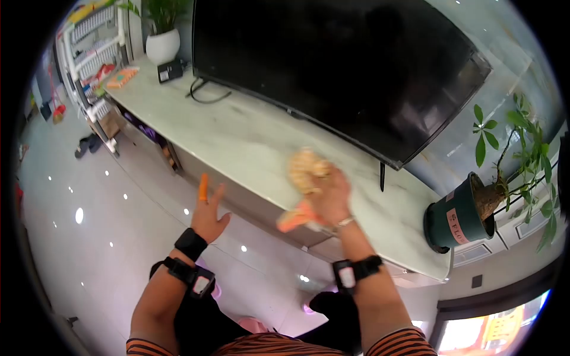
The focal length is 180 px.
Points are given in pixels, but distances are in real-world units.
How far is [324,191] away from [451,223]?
38.4 centimetres

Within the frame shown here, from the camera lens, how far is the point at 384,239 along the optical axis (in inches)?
16.44

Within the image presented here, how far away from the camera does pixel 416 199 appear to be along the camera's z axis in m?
0.51

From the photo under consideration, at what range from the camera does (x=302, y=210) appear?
381 millimetres

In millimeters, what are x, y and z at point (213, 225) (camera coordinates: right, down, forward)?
(-166, 99, 339)

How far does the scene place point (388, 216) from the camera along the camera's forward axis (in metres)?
0.45

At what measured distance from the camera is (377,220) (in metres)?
0.44

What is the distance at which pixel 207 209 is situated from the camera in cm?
35.3

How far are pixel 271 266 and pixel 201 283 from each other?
0.54m

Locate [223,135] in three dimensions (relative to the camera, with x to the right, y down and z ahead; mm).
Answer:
(-184, -109, 442)

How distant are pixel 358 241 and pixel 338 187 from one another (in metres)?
0.12

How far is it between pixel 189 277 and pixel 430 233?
0.65 meters

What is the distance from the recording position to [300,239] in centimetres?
64.2

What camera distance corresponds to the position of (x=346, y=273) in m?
0.27

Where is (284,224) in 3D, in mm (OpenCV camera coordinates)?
(-20, 102, 382)

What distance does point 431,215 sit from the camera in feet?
1.48
